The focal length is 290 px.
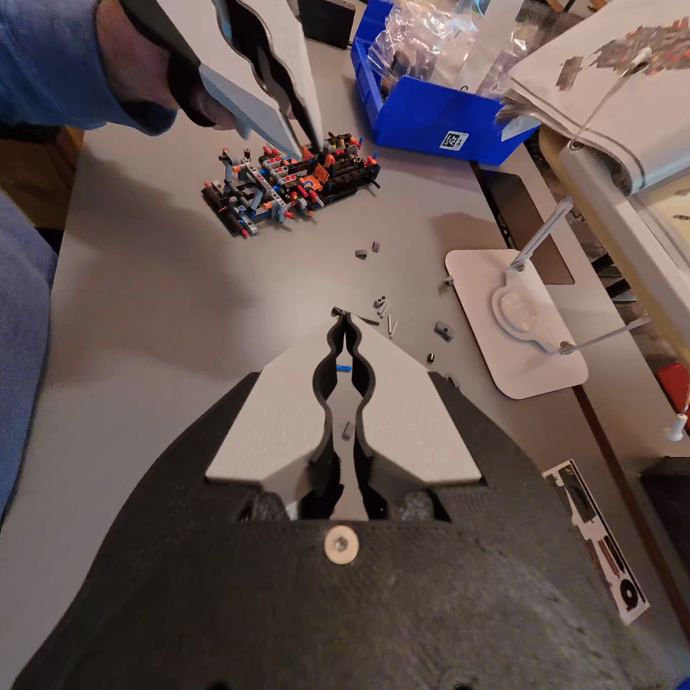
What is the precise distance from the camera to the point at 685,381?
154.4cm

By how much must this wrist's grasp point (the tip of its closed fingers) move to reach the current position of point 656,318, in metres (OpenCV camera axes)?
(0.261, -0.007, 0.091)

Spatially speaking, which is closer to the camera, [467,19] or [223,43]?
[223,43]

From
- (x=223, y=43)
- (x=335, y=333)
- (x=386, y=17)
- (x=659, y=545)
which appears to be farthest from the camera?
(x=386, y=17)

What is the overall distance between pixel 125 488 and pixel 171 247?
0.24 meters

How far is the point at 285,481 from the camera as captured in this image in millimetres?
66

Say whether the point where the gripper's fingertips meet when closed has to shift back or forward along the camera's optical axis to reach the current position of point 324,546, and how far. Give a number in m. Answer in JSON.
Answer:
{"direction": "back", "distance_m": 0.103}

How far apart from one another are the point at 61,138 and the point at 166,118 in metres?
0.45

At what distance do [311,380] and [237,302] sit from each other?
0.25 m

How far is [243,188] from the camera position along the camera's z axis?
35.9cm

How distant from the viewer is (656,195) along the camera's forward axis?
0.24m

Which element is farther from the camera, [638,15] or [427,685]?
[638,15]

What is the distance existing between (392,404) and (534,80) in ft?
1.42

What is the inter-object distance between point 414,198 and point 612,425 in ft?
1.39

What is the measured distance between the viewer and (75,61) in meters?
0.22

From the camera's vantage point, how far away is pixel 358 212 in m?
0.41

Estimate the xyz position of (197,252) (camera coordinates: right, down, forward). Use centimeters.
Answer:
(-16.4, -10.3, 32.2)

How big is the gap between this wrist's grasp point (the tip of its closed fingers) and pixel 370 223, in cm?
30.5

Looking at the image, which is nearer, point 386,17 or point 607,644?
point 607,644

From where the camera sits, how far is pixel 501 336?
0.39 metres

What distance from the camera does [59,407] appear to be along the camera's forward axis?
235 millimetres

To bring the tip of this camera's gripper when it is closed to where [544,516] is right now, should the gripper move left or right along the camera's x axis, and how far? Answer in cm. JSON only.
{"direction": "right", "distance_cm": 3.9}

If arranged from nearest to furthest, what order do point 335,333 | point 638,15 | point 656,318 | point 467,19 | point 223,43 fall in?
point 335,333 < point 223,43 < point 656,318 < point 638,15 < point 467,19

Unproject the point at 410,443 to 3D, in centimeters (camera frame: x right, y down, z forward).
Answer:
(1.6, 2.4, 7.2)

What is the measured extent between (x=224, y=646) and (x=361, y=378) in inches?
3.00

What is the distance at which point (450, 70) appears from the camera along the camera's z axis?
1.476ft

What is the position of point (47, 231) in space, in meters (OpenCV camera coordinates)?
(-0.352, -0.134, 0.342)
